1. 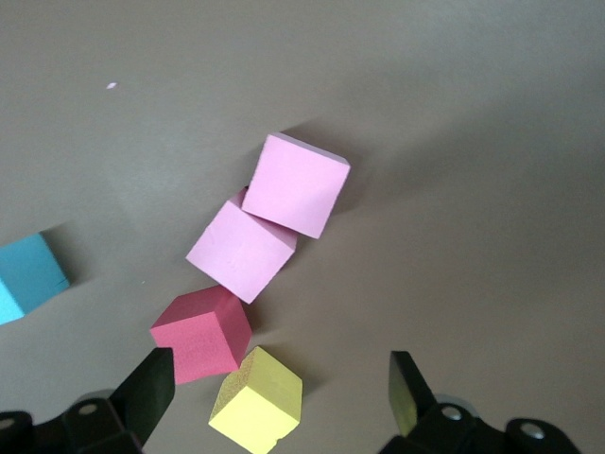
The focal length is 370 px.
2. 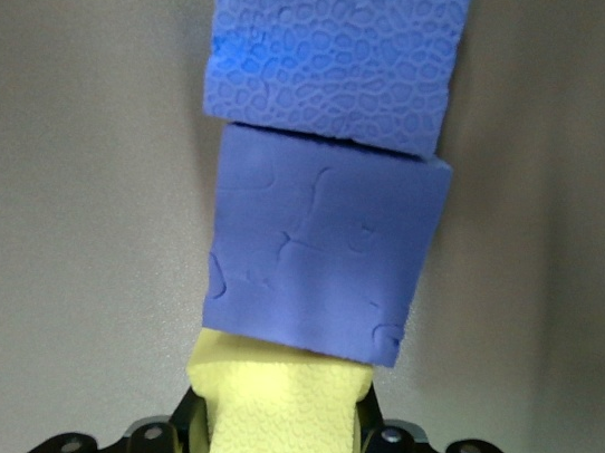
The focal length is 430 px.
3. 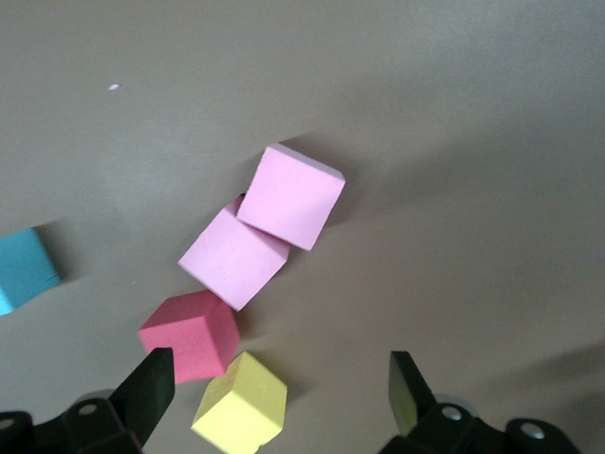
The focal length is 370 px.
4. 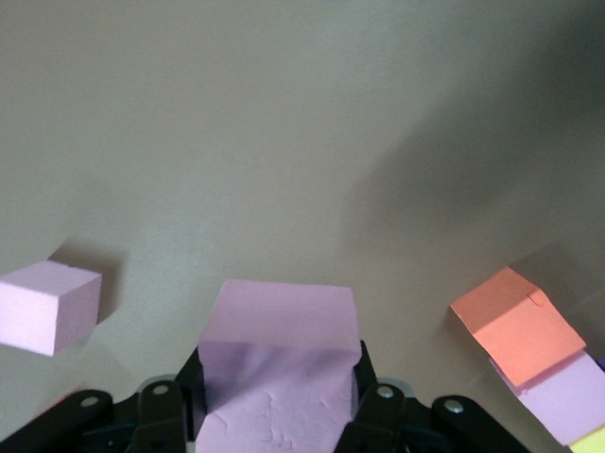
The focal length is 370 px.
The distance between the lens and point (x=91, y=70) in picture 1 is 303mm.
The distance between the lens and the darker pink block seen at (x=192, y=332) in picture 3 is 307mm.
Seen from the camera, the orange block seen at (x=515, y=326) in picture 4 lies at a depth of 279mm.
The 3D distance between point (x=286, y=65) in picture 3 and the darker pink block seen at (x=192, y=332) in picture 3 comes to 236mm.
